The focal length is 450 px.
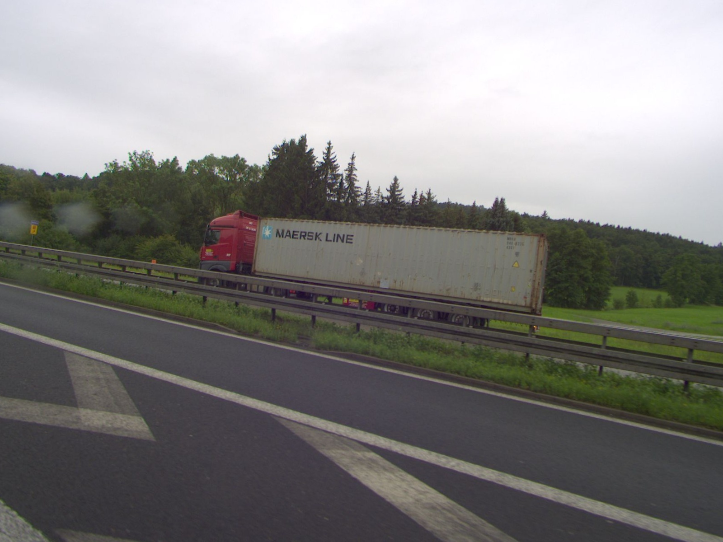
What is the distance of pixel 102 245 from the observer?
60.4 meters

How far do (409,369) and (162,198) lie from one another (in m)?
69.8

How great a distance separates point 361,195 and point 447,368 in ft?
172

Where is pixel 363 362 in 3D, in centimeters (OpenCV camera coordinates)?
(3, 175, 885)

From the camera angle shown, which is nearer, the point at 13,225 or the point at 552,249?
the point at 552,249

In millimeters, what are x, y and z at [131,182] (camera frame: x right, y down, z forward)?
(-34246, -12718, 65306)

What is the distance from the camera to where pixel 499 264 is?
15.8 m

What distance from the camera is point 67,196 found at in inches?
2527

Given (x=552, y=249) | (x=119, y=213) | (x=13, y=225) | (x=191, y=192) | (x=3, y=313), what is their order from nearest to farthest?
(x=3, y=313), (x=552, y=249), (x=13, y=225), (x=119, y=213), (x=191, y=192)

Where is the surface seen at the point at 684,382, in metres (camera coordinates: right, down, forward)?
(6.41, 2.13, 9.07)

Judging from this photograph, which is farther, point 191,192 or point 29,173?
point 191,192

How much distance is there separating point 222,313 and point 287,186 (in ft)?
155

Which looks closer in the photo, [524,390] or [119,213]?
[524,390]

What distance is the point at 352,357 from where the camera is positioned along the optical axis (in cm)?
948

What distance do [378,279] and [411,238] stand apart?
6.58 ft

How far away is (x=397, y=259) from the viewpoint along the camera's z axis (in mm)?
17369

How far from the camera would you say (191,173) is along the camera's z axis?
74.7 meters

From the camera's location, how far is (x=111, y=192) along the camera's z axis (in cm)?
6823

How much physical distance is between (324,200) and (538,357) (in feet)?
162

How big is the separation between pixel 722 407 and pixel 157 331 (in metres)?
10.5

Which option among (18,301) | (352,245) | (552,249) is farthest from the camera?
(352,245)

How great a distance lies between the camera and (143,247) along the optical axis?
2268 inches

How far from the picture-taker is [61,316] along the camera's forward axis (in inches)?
368
